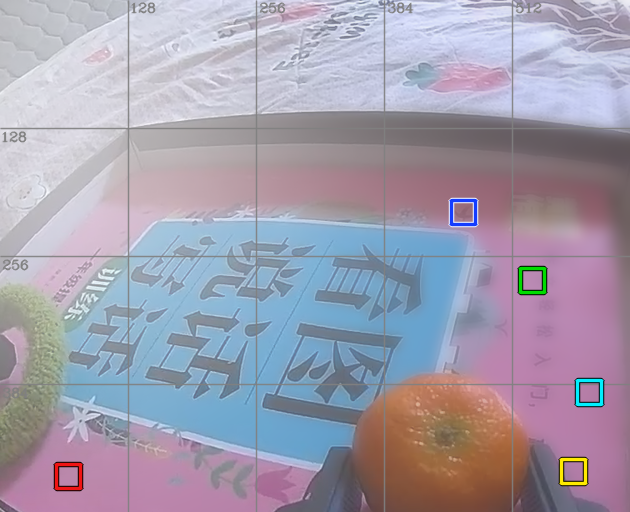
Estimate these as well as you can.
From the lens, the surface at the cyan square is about 130 millimeters away.
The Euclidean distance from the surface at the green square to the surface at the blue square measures 52 millimeters.
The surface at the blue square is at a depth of 216 millimeters.
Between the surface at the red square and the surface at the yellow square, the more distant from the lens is the surface at the red square.
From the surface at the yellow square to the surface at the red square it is 162 millimeters.
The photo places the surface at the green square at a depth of 174 millimeters.
